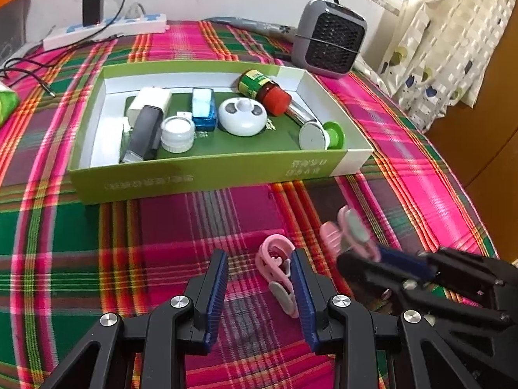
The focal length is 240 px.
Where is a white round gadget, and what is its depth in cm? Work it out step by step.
Location: (241, 116)
Edge pixels: (218, 117), (267, 117)
Size in the image = 267 - 218 = 49 px
Actual size ≈ 4.4 cm
Distance from the camera = focal length * actual size / size in the image = 240 * 4.4 / 49 = 21.6 cm
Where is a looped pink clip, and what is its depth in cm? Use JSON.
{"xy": [276, 249], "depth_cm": 14.5}
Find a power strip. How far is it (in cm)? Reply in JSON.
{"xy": [155, 23], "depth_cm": 32.9}
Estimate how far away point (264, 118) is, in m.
0.212
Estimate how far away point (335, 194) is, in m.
0.203
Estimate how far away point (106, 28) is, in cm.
29.2
